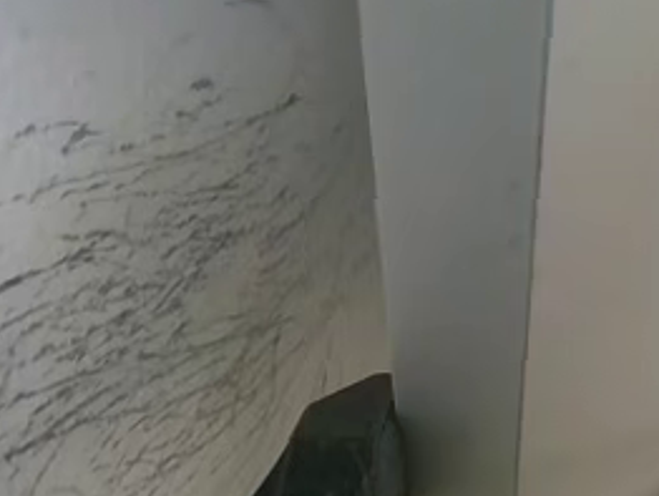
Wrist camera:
Looking at the spot at pixel (542, 248) and the spot at pixel (71, 144), what sits nearer the lens is the spot at pixel (542, 248).
The camera's distance to the spot at pixel (401, 36) comes out to 0.064 m.
Along the camera's viewing axis, the spot at pixel (516, 293) is 0.071 m out.
